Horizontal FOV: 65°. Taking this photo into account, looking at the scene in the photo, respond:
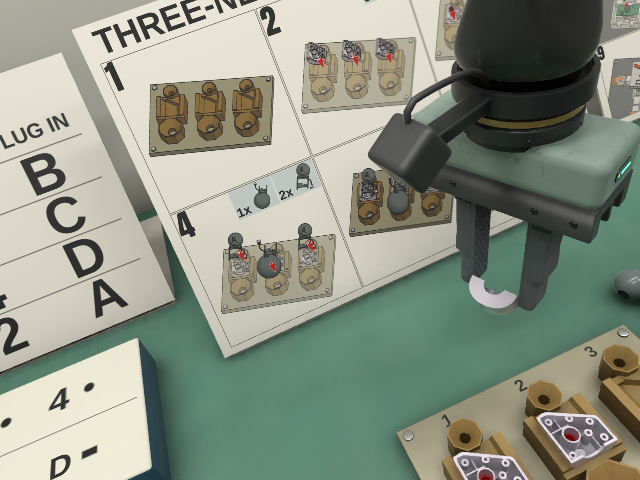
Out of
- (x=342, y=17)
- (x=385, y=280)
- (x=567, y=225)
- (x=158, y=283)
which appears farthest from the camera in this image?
(x=158, y=283)

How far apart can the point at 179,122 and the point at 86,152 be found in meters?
0.13

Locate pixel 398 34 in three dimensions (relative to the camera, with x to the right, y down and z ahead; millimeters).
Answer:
(70, -184, 454)

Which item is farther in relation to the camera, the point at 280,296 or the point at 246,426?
the point at 280,296

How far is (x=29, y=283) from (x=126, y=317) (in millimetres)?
97

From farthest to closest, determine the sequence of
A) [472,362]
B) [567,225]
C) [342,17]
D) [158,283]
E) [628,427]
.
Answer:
[158,283] > [342,17] > [472,362] > [628,427] > [567,225]

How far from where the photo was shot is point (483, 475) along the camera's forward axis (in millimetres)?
322

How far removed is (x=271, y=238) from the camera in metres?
0.46

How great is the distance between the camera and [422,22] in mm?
457

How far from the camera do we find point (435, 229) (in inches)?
19.20

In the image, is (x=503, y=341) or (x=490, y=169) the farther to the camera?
(x=503, y=341)

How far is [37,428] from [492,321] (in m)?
0.38

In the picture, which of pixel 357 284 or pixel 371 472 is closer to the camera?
pixel 371 472

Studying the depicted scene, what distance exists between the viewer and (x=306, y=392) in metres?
0.42

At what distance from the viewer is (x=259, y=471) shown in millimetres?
383

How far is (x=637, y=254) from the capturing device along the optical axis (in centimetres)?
45.5

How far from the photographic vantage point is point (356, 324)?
1.522 feet

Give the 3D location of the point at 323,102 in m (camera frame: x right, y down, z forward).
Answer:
(0.003, -0.122, 0.448)

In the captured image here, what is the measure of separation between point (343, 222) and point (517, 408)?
0.687ft

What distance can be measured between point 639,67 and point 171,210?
1.774 feet

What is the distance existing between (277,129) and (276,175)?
0.04 metres

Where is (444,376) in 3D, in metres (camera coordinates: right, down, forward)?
(0.100, 0.110, 0.408)

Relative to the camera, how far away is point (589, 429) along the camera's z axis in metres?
0.33
